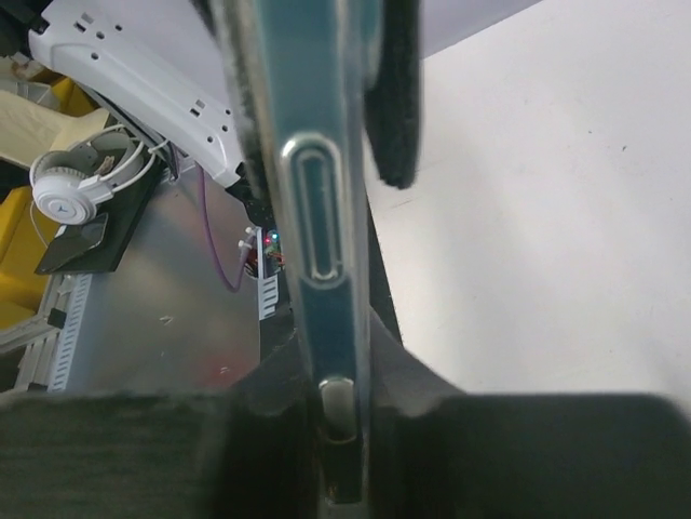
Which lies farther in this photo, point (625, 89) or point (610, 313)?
point (625, 89)

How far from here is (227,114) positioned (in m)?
0.408

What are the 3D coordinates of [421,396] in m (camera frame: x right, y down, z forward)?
(0.013, 0.023, 0.074)

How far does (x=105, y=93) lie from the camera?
370mm

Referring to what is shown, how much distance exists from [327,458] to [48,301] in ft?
2.624

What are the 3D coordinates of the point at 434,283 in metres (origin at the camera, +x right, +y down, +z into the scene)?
(0.091, 0.019, 0.436)

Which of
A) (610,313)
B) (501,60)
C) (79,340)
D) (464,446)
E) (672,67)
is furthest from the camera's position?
(79,340)

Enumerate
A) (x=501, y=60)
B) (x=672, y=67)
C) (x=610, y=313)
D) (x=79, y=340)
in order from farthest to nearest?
(x=79, y=340) > (x=501, y=60) > (x=672, y=67) > (x=610, y=313)

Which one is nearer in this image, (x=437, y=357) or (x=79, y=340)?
(x=437, y=357)

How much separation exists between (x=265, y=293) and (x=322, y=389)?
1.502 ft

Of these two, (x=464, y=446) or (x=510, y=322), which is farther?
(x=510, y=322)

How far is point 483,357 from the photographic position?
0.380 metres

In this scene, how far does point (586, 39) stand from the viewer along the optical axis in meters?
0.513

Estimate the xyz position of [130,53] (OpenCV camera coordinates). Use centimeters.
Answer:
(-18.6, -18.2, 35.8)

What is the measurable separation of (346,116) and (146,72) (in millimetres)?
390

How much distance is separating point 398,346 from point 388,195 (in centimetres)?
43.5

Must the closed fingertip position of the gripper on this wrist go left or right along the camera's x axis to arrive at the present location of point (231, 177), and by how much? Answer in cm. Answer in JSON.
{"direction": "left", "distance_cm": 11.5}

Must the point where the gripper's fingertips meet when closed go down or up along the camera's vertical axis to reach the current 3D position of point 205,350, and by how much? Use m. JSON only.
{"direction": "down", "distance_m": 0.089}

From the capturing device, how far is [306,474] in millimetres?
77

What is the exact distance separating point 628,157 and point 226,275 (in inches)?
19.20

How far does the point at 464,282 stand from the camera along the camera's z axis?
423 mm

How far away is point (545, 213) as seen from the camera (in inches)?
16.62

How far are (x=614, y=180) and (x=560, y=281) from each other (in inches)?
4.80

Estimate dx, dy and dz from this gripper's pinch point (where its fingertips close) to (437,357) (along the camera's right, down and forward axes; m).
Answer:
(0.087, 0.069, 0.248)

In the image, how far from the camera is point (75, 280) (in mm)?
725

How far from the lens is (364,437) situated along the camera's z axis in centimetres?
8.6

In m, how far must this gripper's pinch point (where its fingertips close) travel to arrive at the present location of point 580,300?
0.302
